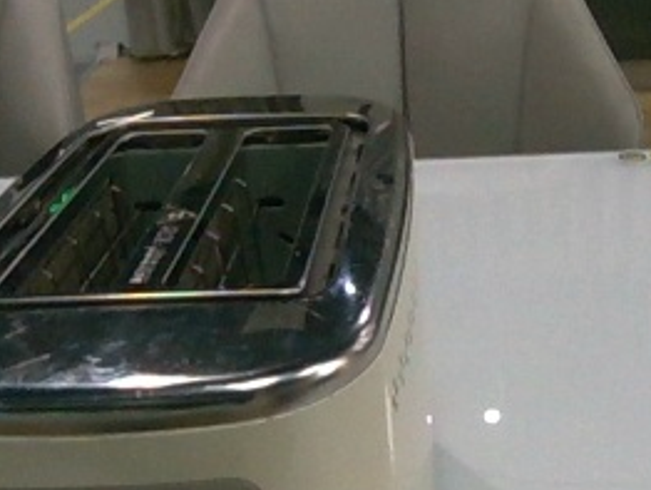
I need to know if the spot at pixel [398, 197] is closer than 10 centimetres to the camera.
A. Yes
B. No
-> B
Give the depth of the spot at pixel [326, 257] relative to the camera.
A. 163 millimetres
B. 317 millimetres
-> B
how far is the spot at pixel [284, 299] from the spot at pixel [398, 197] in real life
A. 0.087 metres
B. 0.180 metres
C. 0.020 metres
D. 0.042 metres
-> A
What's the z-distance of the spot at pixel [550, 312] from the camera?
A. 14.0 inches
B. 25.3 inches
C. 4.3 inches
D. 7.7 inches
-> B
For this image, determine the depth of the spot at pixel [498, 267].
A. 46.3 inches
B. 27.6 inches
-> B
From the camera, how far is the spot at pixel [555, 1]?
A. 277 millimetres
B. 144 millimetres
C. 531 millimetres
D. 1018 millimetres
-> D
